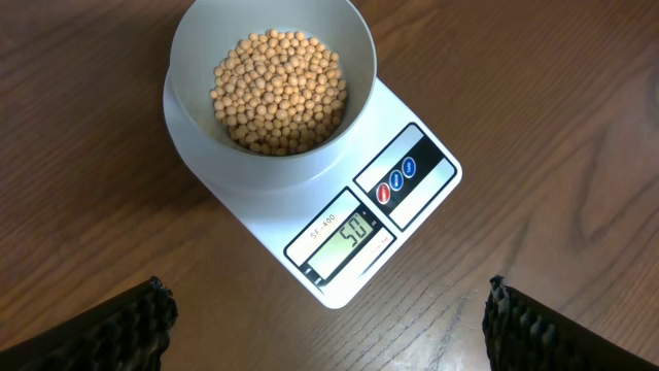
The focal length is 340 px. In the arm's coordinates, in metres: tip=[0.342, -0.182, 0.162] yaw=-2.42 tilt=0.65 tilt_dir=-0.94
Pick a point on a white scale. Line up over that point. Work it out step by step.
White scale: at (333, 221)
Spot straight below the gripper: (315, 271)
Gap right in the image ≈ 0.012 m
Gap up in the image ≈ 0.036 m
Image right, in the arm's axes = (cos(yaw), sin(yaw)) = (cos(-2.42), sin(-2.42)) = (-0.751, -0.661)
Image up, in the arm's axes = (-sin(yaw), cos(yaw)) = (0.661, -0.751)
Move = gap right × image right + gap up × image up = 0.012 × (-0.751, -0.661) + 0.036 × (0.661, -0.751) = (0.015, -0.035) m
Goal = tip + move = (0.342, -0.182) + (0.015, -0.035) = (0.357, -0.217) m
Length of the move = √(0.015² + (-0.035)²) = 0.038 m
Lined up before the move (within 0.02 m)? 0.038 ≥ 0.02, so no
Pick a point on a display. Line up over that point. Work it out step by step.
Display: at (355, 230)
Spot straight below the gripper: (315, 271)
Gap right in the image ≈ 0.029 m
Gap up in the image ≈ 0.030 m
Image right, in the arm's axes = (cos(yaw), sin(yaw)) = (cos(-2.42), sin(-2.42)) = (-0.751, -0.661)
Image up, in the arm's axes = (-sin(yaw), cos(yaw)) = (0.661, -0.751)
Move = gap right × image right + gap up × image up = 0.029 × (-0.751, -0.661) + 0.030 × (0.661, -0.751) = (-0.002, -0.042) m
Goal = tip + move = (0.342, -0.182) + (-0.002, -0.042) = (0.340, -0.224) m
Length of the move = √((-0.002)² + (-0.042)²) = 0.042 m
Lined up before the move (within 0.02 m)? 0.042 ≥ 0.02, so no
